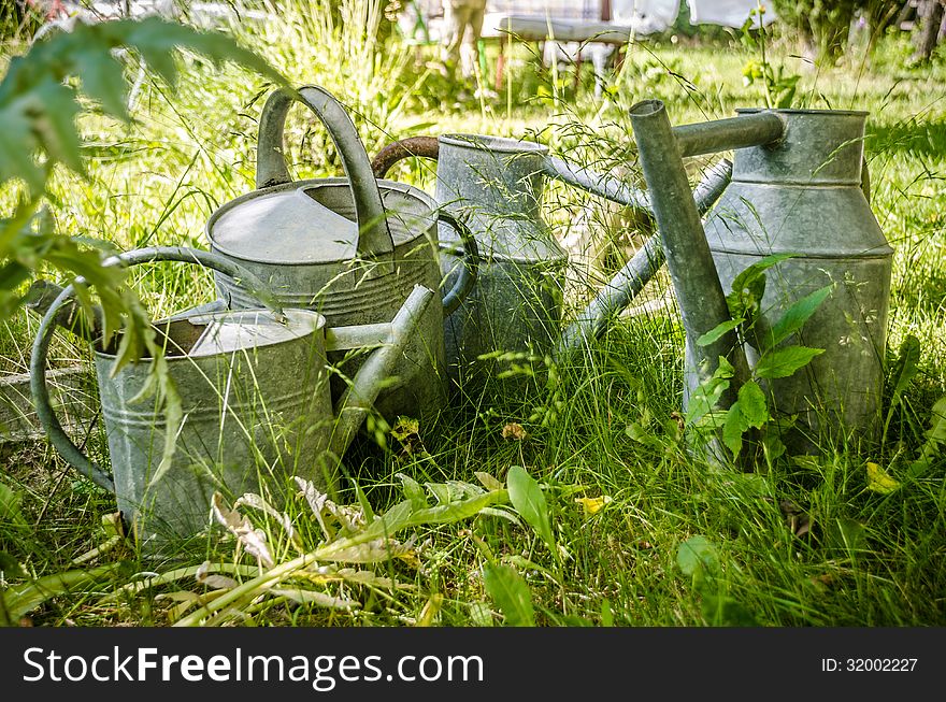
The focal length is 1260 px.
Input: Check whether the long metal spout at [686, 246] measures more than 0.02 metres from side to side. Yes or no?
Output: yes
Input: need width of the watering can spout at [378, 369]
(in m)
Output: 0.027 metres
